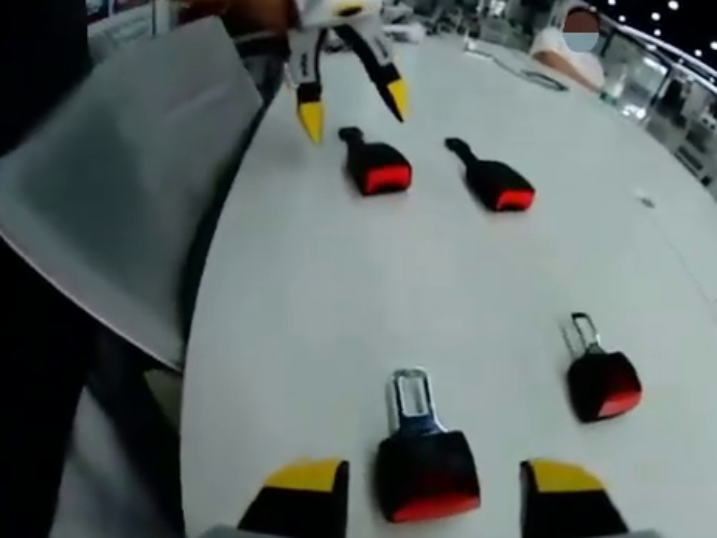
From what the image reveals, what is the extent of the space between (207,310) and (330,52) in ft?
2.811

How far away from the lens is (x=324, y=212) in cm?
29.8

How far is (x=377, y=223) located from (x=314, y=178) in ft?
0.313

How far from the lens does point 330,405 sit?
184mm

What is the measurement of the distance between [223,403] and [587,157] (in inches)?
24.53

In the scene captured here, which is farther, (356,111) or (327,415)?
(356,111)

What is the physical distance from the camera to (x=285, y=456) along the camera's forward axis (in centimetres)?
16.3

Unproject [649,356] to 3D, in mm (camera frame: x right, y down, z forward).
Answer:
(260, 71, 203)

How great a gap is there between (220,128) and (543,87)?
909mm

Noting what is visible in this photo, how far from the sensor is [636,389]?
0.505 ft

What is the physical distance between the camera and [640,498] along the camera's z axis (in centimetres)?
12.5

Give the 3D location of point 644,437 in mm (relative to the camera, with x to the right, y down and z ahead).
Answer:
(217, 124, 156)

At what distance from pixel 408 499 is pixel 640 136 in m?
1.181

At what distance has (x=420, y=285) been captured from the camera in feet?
0.805

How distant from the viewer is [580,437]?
0.537 ft

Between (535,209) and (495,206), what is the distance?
0.217 ft

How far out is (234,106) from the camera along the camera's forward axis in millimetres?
394

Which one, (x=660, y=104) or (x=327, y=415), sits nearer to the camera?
(x=327, y=415)

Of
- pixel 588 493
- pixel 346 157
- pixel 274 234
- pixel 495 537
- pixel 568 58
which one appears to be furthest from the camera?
pixel 568 58

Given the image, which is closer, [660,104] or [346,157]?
[346,157]

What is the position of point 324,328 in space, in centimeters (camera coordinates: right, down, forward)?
(-2.4, 4.0, 21.9)

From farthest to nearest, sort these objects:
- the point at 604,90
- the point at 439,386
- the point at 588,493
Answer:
the point at 604,90
the point at 439,386
the point at 588,493

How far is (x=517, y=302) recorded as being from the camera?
0.238 metres
